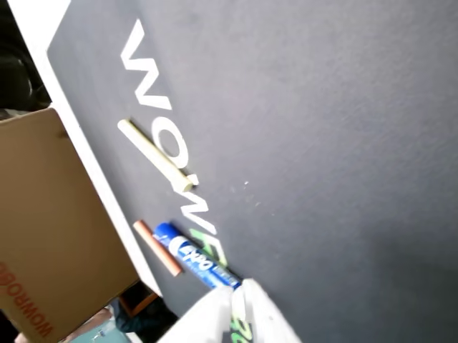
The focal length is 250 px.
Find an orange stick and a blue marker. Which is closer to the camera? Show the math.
Orange stick: pixel (166, 257), depth ≈ 28.0 cm
Blue marker: pixel (213, 275), depth ≈ 18.9 cm
Comparison: 18.9 < 28.0
Closer: blue marker
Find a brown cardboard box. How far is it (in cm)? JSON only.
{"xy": [66, 264], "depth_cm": 47.2}
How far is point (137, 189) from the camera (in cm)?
26.6
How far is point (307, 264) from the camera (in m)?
0.13
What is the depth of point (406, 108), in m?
0.07
